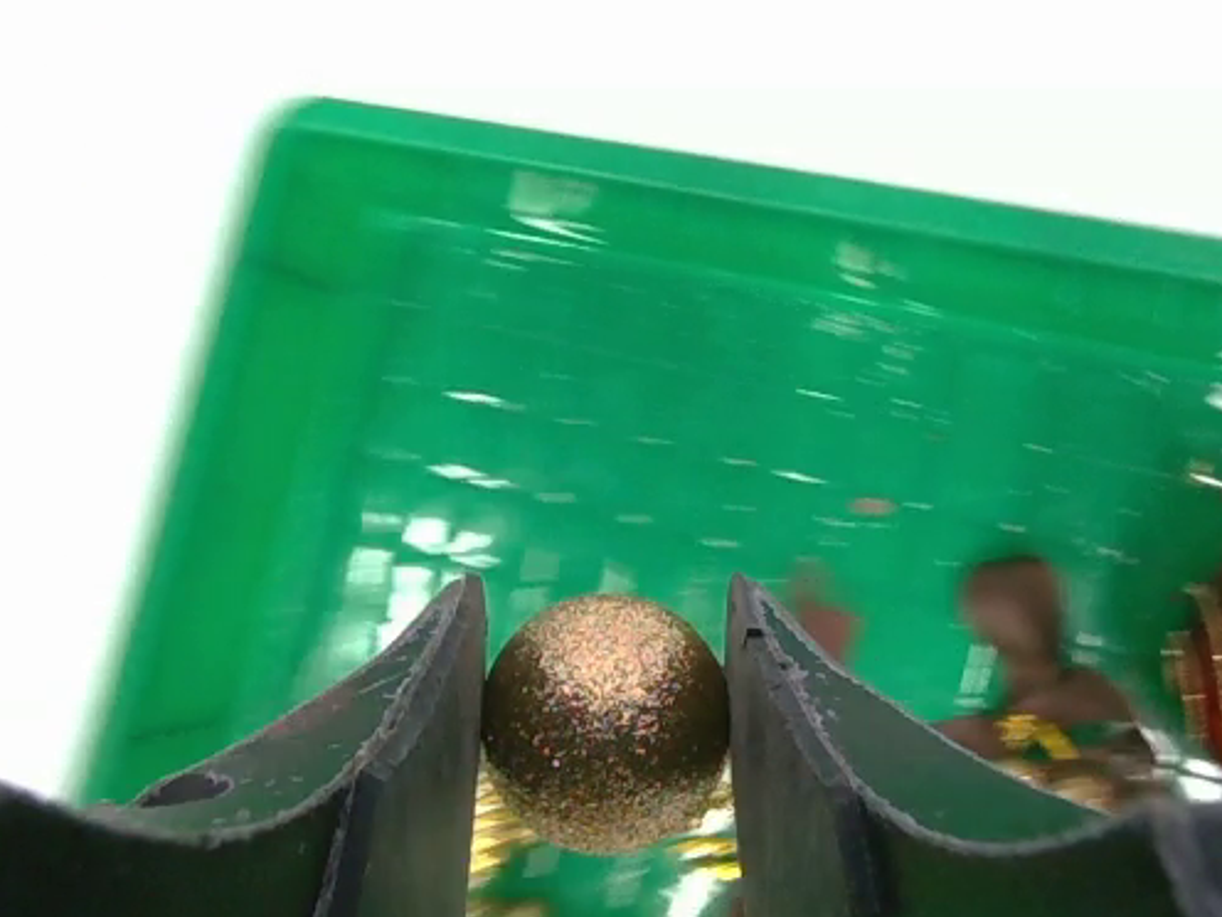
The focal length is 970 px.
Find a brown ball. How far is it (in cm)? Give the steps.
Position in the image: (607, 723)
Opposite edges: (606, 595), (606, 851)
Span in pixels = 851 − 595 = 256 px
True span ≈ 3.3 cm
Depth = focal length × true span ÷ span in pixels = 970 × 3.3 ÷ 256 = 12.5 cm
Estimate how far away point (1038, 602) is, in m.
0.264
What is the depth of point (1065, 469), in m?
0.279
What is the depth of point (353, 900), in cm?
6.4
